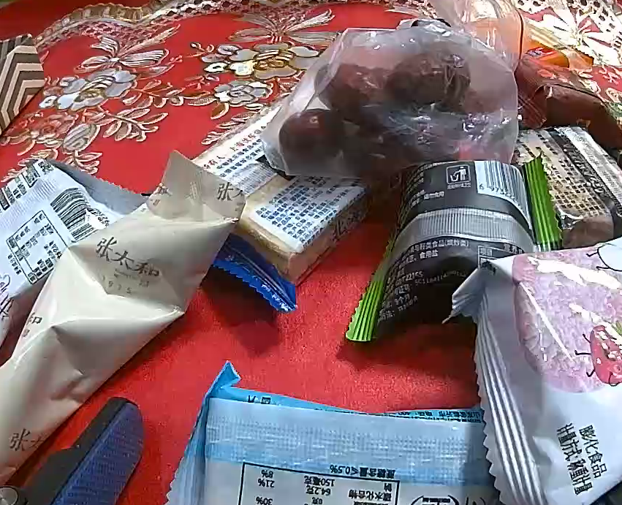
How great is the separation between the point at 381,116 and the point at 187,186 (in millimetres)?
62

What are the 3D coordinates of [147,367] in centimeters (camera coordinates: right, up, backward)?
(-4.8, -3.3, -12.3)

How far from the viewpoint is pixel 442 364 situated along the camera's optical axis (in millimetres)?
121

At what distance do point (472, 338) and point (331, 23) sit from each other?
232mm

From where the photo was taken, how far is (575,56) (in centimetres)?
22.0

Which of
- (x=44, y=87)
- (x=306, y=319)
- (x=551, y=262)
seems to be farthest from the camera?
(x=44, y=87)

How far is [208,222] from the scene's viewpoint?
4.75 inches

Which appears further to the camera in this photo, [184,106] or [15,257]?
[184,106]

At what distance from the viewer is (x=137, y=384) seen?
119 mm

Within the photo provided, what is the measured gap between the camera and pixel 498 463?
0.072 metres

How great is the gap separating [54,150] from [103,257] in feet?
0.382

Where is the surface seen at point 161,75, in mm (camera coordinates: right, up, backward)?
(-86, 102, -235)

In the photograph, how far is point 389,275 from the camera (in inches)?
4.86

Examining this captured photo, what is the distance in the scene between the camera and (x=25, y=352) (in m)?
0.098

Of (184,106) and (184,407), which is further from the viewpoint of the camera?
(184,106)

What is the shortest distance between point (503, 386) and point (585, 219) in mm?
83

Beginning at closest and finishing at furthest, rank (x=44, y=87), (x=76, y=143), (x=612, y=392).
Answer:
(x=612, y=392) < (x=76, y=143) < (x=44, y=87)

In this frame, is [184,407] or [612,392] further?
[184,407]

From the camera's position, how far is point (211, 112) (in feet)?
0.669

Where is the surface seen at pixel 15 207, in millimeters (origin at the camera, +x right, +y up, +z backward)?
(-107, 18, -138)

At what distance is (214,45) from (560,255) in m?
0.239

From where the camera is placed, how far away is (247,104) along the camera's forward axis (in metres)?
0.207

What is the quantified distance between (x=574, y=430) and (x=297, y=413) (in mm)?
56
